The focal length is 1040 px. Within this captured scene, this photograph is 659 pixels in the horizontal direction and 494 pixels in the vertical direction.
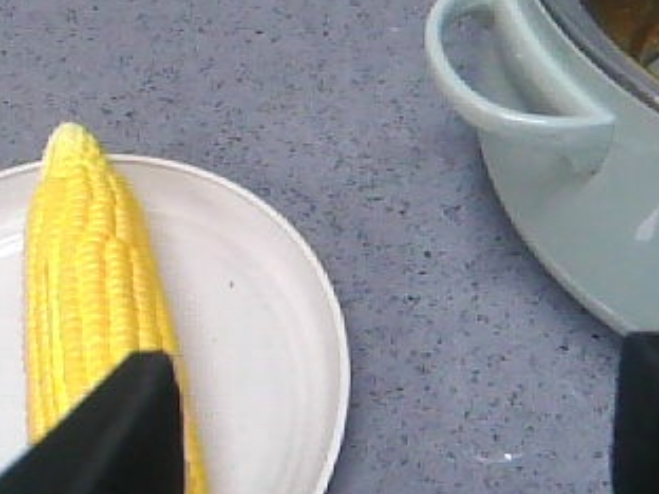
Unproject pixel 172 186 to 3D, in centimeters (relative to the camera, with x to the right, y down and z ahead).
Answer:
(-6.2, -2.4, 41.6)

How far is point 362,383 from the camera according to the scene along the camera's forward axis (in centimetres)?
39.3

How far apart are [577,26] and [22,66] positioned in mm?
287

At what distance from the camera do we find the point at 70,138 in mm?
405

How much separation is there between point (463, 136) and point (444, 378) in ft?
0.37

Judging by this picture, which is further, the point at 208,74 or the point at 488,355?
the point at 208,74

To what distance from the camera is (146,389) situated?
4.12 inches

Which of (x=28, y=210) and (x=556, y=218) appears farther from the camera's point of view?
(x=28, y=210)

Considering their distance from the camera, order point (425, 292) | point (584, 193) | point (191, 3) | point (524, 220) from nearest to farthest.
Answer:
point (584, 193)
point (524, 220)
point (425, 292)
point (191, 3)

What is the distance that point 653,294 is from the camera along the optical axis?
0.33 m

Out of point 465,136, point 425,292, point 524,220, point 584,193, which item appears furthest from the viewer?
point 465,136

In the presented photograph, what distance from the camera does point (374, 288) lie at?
413mm

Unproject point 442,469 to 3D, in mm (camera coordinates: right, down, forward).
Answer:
(40, 77, 373)

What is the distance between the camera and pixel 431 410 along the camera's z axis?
0.39 metres

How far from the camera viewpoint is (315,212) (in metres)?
0.43

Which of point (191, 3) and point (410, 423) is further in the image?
point (191, 3)

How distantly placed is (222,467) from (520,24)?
181mm

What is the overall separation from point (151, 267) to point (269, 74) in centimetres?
13.8

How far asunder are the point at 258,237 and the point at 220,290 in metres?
0.02

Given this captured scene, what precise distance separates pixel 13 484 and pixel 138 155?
37.6cm

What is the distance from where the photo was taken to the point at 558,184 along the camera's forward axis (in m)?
0.34

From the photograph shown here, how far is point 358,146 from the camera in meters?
0.45

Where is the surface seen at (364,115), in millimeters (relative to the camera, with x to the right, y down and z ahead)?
(16, -59, 461)
